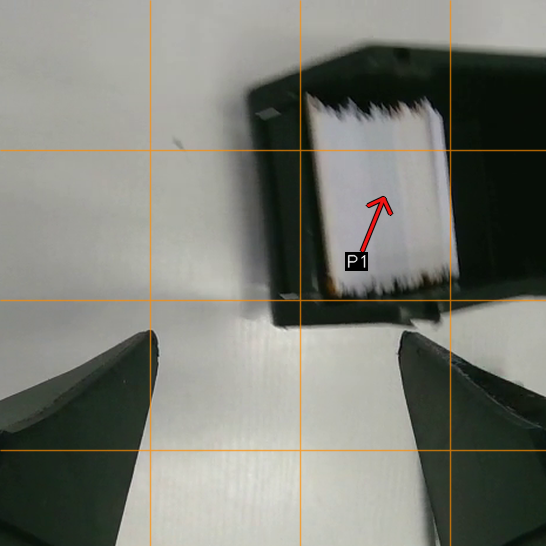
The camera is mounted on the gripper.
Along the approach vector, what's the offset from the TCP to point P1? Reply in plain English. The along-axis distance from the fingertips to point P1 works out to 3.3 inches.
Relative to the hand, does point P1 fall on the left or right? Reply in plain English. Measured against the claw, point P1 lies right.
